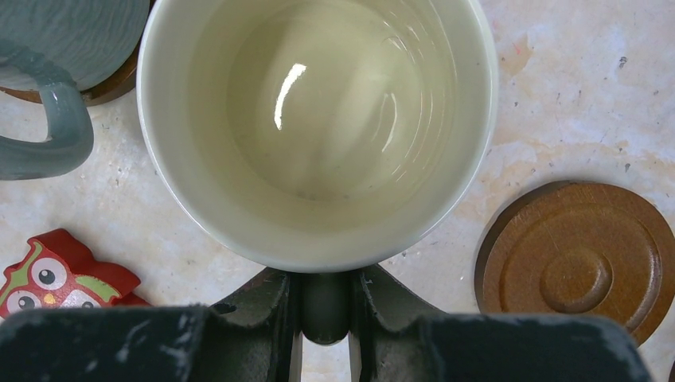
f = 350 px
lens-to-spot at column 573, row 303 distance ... 19 centimeters
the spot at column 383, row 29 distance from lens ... 12 centimeters
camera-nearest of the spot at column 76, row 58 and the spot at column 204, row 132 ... the spot at column 204, row 132
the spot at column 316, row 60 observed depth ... 12 centimeters
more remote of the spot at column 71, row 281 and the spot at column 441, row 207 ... the spot at column 71, row 281
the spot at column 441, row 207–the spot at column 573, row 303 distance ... 16 centimeters
